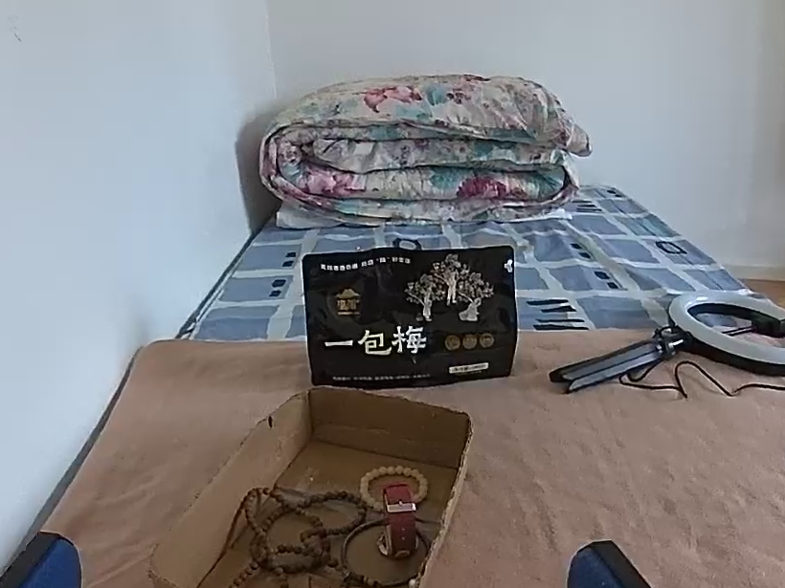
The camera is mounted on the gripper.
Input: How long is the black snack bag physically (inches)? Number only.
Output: 9.2
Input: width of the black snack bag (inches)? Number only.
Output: 6.0
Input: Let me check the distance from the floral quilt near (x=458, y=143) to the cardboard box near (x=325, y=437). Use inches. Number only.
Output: 35.2
